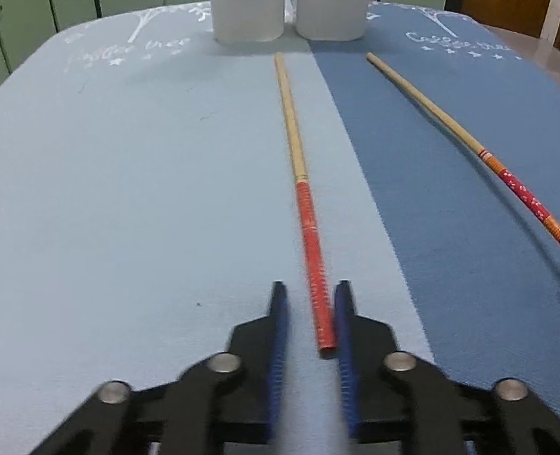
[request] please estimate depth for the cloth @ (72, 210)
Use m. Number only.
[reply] 0.16
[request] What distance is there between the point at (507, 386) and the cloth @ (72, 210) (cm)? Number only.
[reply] 19
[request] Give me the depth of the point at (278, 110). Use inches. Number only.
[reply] 9
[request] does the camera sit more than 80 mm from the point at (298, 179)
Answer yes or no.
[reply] yes
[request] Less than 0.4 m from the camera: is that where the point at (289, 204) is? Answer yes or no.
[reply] yes
